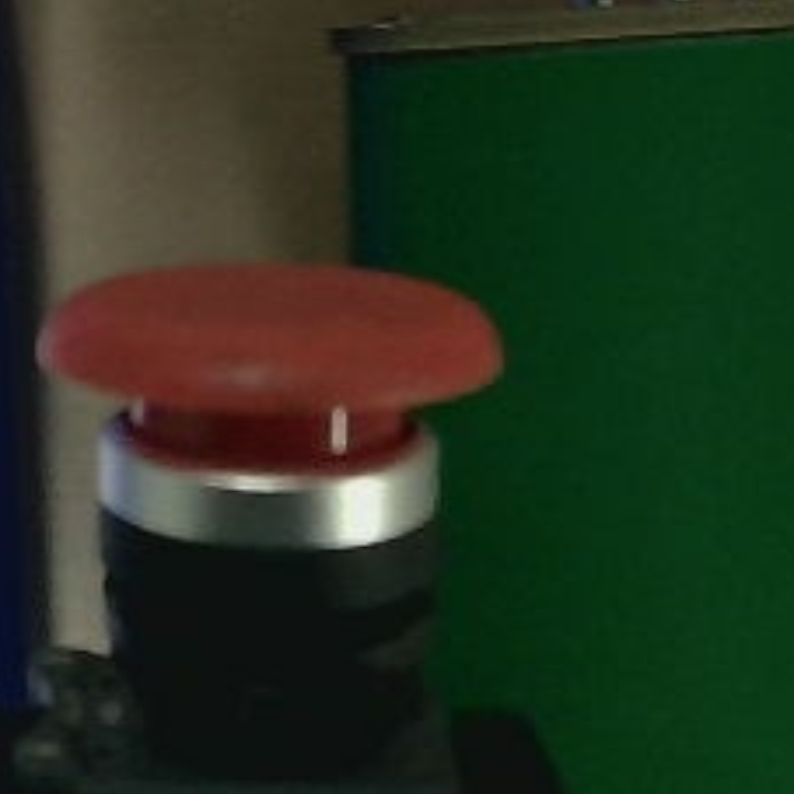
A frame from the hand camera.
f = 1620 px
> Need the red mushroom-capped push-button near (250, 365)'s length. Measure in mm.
46
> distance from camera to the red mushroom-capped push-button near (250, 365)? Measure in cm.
15.8
